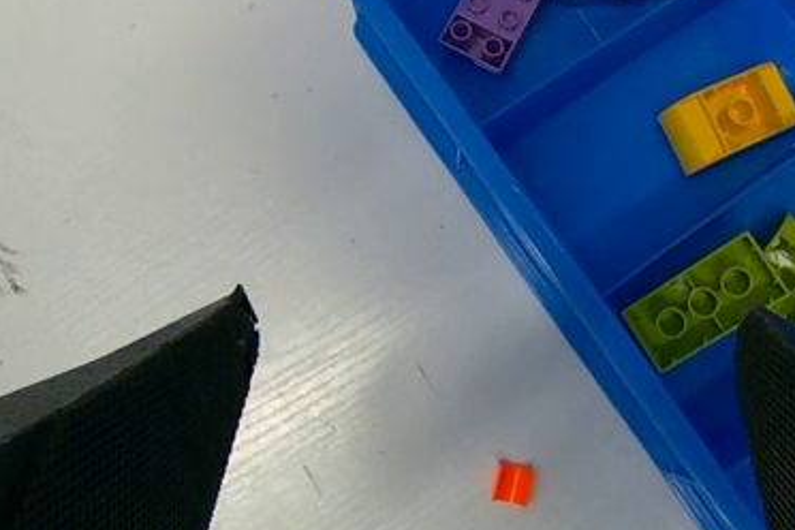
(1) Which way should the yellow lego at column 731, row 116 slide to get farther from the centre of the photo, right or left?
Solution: right
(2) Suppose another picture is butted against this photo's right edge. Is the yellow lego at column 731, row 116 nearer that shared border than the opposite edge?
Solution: yes
